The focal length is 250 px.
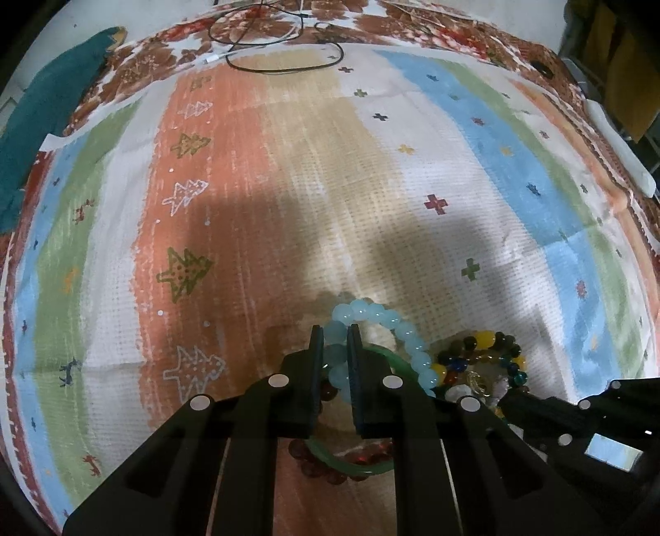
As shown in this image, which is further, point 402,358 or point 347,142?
point 347,142

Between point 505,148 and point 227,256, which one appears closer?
point 227,256

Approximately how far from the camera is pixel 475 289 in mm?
155

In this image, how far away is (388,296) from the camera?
15.1 cm

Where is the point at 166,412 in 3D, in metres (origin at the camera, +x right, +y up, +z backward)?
(-0.100, -0.084, -0.109)

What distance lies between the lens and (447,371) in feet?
0.443

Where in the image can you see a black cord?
(284, 71)

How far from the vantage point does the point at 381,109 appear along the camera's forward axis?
0.729 ft

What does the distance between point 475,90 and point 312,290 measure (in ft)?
1.340

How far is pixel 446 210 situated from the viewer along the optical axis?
17.8 cm

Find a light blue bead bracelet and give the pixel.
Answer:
(395, 325)

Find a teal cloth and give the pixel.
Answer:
[45, 120]

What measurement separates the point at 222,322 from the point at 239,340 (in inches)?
0.61

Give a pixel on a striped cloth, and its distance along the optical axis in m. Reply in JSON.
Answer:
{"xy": [288, 185], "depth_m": 0.177}

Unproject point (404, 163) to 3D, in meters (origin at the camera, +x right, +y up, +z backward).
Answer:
(0.059, 0.091, -0.193)

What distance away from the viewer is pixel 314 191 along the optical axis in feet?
0.579

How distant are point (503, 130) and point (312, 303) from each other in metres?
0.329

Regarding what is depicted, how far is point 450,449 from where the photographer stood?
5.7 cm

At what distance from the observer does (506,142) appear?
0.749 ft

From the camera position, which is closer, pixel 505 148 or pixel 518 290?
pixel 518 290

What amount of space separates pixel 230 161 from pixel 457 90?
1.093 feet
